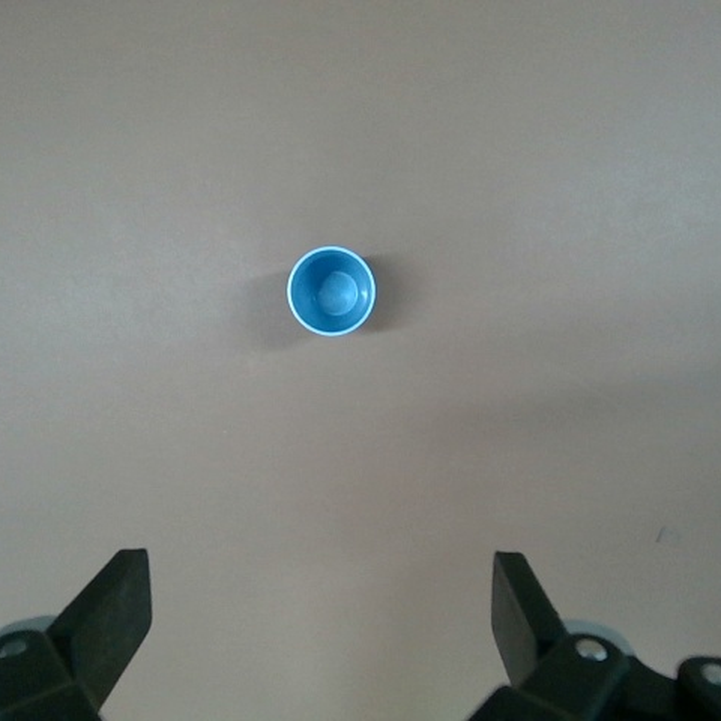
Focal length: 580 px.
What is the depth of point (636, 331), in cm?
62.6
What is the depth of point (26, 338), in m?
0.62
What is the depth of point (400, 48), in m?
0.59
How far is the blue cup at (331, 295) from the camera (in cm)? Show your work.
Real size ≈ 8.3 cm
Endpoints: (331, 247), (331, 335)
Size in pixels = 335 - 247 = 88 px
Depth = focal length × real size / size in pixels = 580 × 8.3 / 88 = 54.7 cm
